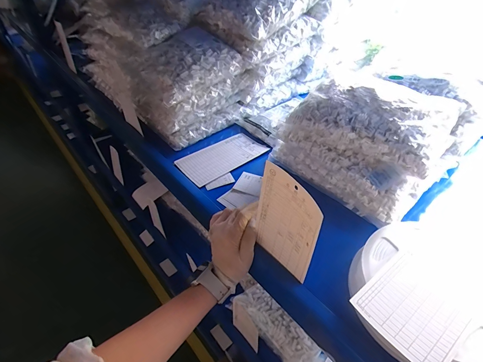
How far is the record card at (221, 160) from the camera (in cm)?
57.7
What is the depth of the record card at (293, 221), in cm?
34.8
